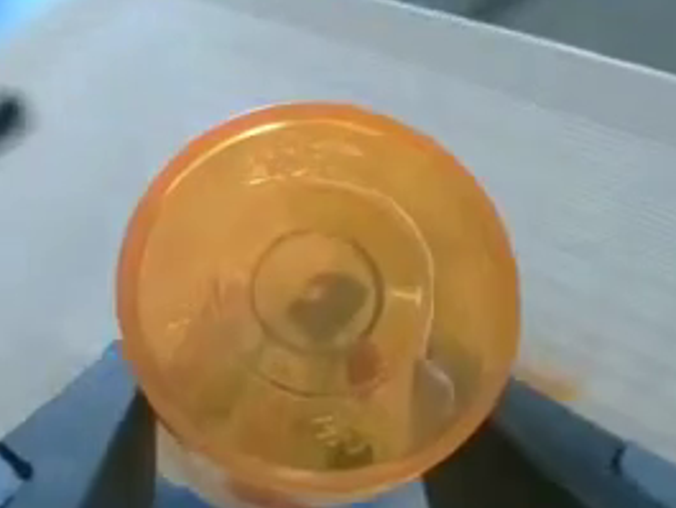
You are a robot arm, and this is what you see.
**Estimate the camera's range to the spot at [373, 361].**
about 8.3 centimetres

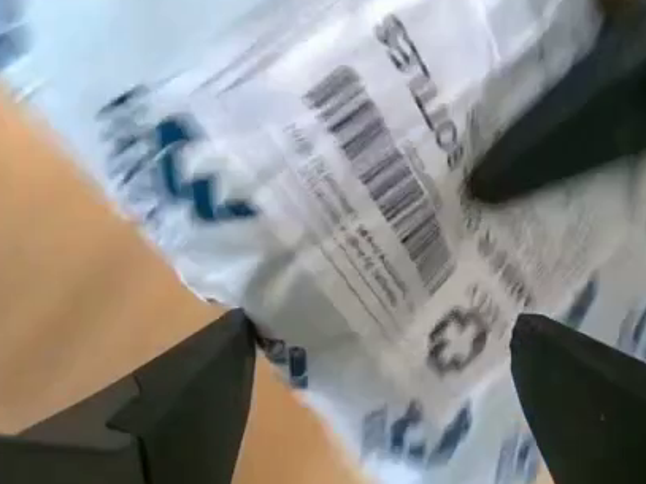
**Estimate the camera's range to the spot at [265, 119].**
about 9.8 centimetres

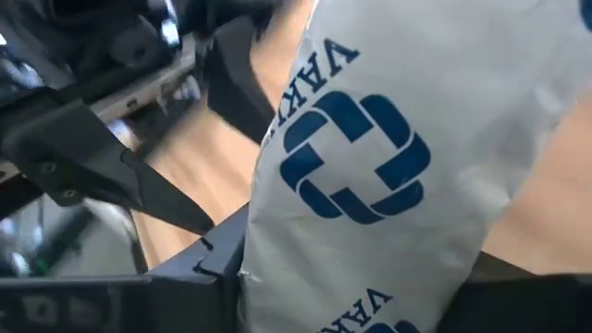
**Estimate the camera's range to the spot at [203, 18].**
about 14.7 centimetres

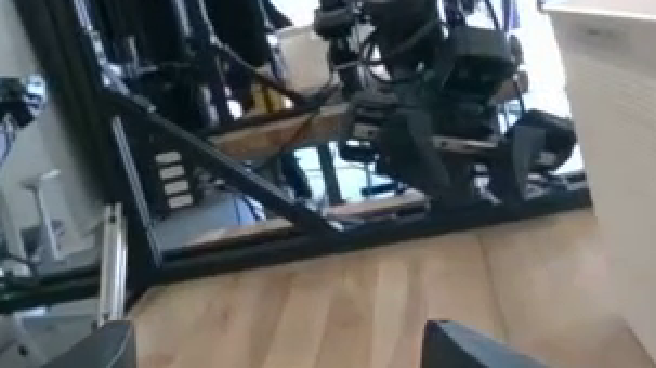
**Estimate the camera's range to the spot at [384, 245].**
about 77.5 centimetres

